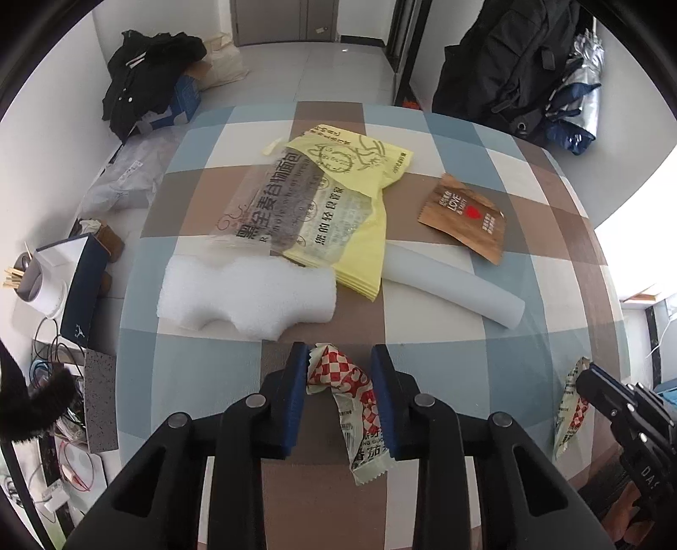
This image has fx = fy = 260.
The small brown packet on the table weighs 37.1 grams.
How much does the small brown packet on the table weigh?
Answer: The small brown packet weighs 37.1 grams.
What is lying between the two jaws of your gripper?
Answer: A small wrapped packet is lying between the two jaws.
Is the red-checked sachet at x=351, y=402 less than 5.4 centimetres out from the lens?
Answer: no
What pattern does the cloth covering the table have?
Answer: The tablecloth has a checked pattern of large squares.
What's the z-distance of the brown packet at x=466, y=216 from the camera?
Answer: I'd estimate 16.0 centimetres.
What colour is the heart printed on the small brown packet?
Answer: The heart on the brown packet is red.
